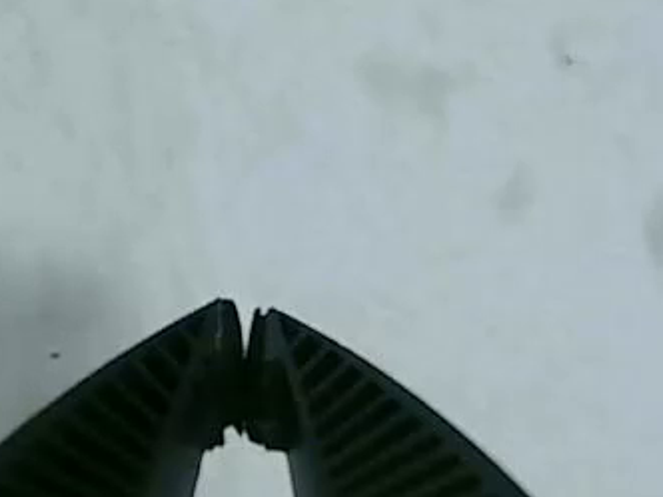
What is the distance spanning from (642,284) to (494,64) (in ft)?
0.154

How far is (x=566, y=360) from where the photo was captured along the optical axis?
0.158m

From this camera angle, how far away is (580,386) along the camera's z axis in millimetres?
158

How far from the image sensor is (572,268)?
0.160 m

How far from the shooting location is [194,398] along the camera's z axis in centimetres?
10.6

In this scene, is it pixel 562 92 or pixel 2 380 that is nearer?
pixel 2 380

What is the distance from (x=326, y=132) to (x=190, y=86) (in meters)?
0.023

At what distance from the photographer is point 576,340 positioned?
15.9 cm

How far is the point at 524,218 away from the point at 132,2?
74 millimetres

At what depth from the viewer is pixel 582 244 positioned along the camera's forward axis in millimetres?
161

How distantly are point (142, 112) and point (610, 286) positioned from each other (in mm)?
86

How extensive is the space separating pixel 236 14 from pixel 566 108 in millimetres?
62

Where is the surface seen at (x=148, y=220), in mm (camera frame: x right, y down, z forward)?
(-27, -4, 134)

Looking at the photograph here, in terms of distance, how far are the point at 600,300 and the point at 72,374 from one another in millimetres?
90

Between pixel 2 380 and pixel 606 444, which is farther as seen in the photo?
pixel 606 444

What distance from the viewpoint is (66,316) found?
0.421 feet

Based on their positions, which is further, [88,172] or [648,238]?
[648,238]

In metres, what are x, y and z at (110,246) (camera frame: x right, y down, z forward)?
(-0.032, 0.000, 0.131)

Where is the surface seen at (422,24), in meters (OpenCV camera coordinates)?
(0.015, -0.038, 0.154)

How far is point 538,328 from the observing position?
156mm

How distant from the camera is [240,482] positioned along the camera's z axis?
136mm
